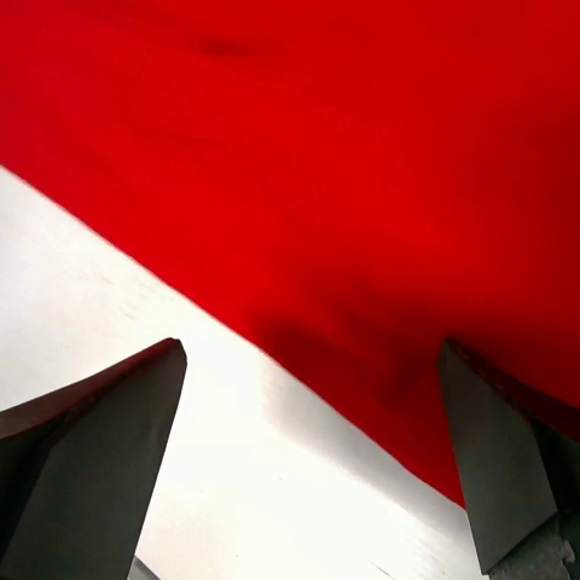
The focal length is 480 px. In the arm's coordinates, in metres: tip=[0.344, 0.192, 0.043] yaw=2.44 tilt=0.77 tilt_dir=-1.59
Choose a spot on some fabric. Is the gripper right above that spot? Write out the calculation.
Fabric: pixel (370, 180)
Where the gripper would land: (349, 326)
Offset right in the picture ≈ 0.007 m
Offset up in the picture ≈ 0.050 m
Picture right, in the arm's axes = (cos(yaw), sin(yaw)) = (cos(2.44), sin(2.44)) = (-0.764, 0.645)
Picture up, in the arm's axes = (-sin(yaw), cos(yaw)) = (-0.645, -0.764)
Move = offset right · picture right + offset up · picture up = 0.007 · (-0.764, 0.645) + 0.050 · (-0.645, -0.764) = (-0.038, -0.034) m
Target = tip + move = (0.344, 0.192) + (-0.038, -0.034) = (0.306, 0.158) m
Length of the move = √((-0.038)² + (-0.034)²) = 0.051 m
Lined up (within 0.02 m)? 0.051 ≥ 0.02, so no
